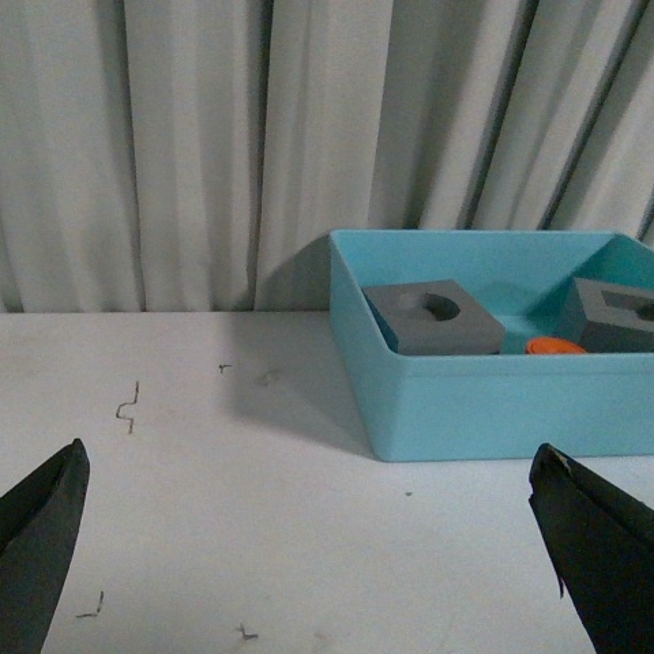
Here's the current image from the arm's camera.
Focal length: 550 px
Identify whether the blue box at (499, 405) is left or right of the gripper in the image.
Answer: Right.
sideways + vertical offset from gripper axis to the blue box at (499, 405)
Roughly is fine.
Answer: 17 cm right, 17 cm down.
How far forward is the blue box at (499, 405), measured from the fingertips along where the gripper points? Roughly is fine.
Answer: 23 cm.
